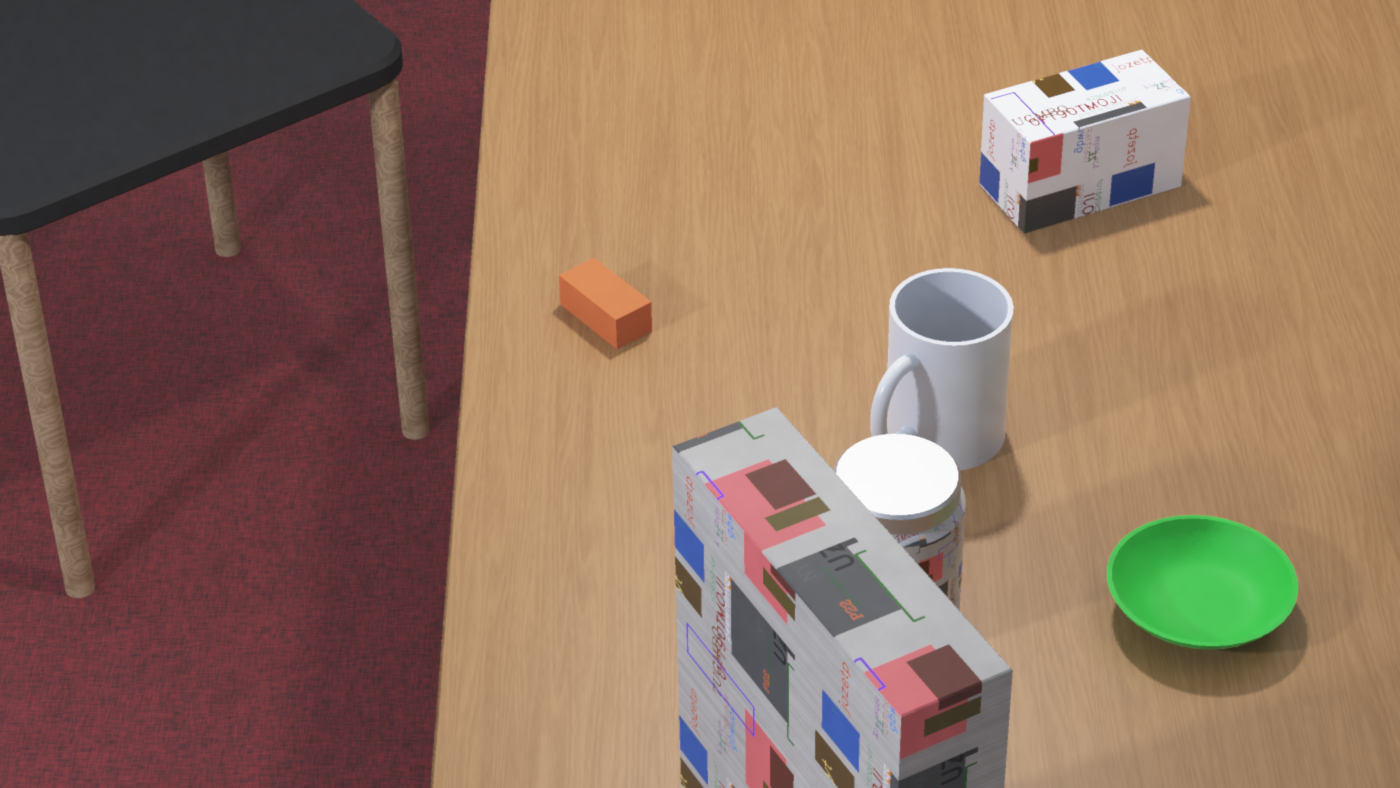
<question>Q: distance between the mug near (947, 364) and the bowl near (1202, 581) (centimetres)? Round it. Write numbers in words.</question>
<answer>twenty centimetres</answer>
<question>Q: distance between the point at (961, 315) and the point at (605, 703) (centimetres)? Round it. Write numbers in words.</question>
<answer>thirty-five centimetres</answer>
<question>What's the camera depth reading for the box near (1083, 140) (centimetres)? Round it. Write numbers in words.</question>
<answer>two hundred five centimetres</answer>
